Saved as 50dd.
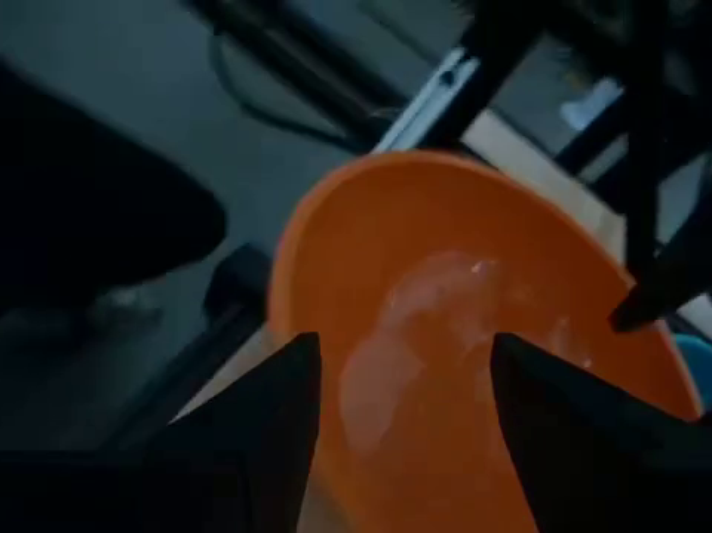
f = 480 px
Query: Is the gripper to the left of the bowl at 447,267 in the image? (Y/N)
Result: Y
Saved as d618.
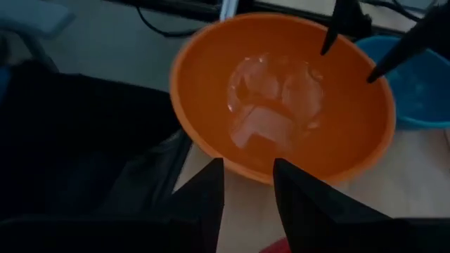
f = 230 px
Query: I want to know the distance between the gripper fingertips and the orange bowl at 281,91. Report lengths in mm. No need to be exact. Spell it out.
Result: two hundred fifteen millimetres
